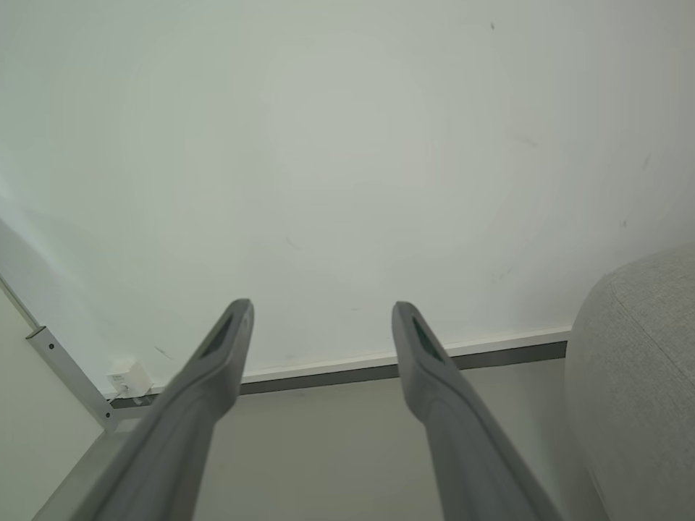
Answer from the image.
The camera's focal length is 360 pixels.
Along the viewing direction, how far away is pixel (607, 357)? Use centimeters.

I'd estimate 33.9cm.

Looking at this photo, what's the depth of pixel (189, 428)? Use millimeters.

Maybe 66mm.

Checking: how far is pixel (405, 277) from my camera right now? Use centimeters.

The depth is 69.0cm.

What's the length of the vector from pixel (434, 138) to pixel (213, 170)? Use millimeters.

Approximately 388mm.

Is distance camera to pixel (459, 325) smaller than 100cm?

yes

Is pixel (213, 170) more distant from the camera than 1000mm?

no

